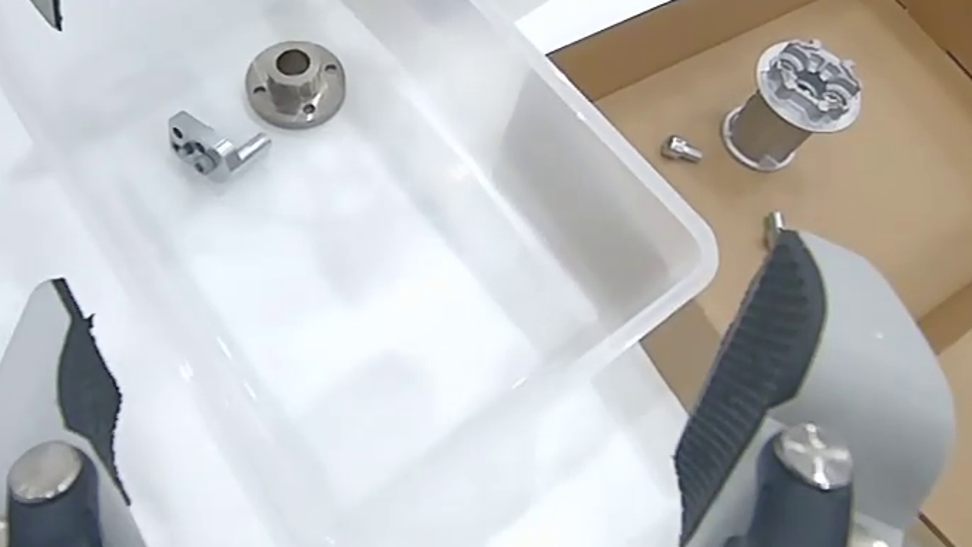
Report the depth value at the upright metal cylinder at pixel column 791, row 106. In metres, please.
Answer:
0.35 metres
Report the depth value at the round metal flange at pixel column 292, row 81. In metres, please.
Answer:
0.37 metres
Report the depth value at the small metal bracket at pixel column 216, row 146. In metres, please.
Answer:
0.35 metres
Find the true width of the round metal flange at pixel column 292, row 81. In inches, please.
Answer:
2 inches
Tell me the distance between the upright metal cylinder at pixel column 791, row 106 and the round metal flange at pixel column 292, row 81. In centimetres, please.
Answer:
26 centimetres
